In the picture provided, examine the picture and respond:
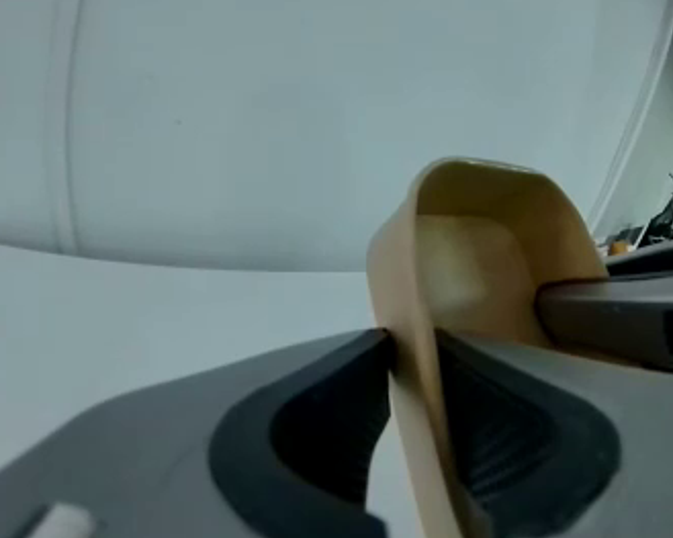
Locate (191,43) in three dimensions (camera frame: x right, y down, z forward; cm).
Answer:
(-20.8, -27.6, 32.7)

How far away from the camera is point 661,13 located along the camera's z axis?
0.546 metres

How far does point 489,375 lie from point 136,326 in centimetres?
41.5

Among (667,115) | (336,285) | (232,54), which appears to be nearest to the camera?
(232,54)

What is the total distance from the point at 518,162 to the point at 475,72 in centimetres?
33.7

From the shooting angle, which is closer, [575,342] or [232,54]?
[575,342]

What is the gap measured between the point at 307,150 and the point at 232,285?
0.242 meters

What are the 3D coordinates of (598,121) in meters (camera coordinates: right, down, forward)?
(0.943, -0.485, 0.769)

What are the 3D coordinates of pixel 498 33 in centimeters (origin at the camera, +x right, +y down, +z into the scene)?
(31.7, -46.5, 43.9)

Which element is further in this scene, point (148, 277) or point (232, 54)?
point (148, 277)

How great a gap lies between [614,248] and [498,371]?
94.04 inches

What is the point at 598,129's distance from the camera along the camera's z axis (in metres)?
0.800

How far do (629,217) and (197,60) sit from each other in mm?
3294

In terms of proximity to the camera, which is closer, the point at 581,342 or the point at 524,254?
the point at 581,342

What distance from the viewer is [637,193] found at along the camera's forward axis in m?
1.812

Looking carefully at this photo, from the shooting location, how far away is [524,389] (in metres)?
0.068

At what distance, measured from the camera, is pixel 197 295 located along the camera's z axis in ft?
1.451

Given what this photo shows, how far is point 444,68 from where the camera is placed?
461 millimetres

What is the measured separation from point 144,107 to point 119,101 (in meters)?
0.034

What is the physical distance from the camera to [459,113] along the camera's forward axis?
21.20 inches

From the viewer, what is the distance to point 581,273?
0.132m

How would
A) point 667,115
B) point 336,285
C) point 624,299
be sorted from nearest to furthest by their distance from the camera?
point 624,299 → point 336,285 → point 667,115

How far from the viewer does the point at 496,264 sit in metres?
0.148
